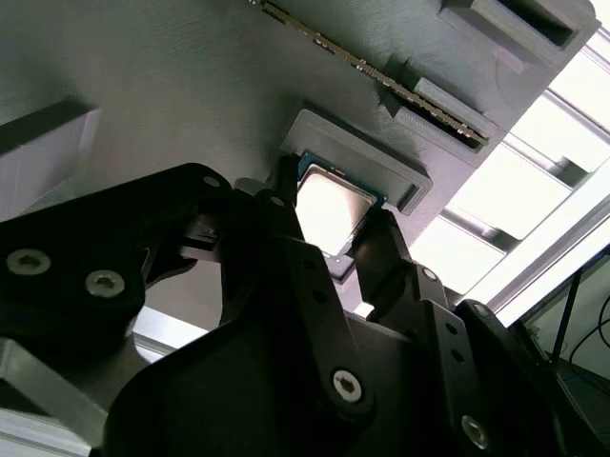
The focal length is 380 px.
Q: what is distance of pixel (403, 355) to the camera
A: 84 mm
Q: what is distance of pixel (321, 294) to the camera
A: 82 mm
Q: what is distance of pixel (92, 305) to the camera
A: 62 mm
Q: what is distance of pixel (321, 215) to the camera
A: 151 mm
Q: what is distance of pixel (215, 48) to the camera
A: 132 mm
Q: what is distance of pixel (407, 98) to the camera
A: 116 mm
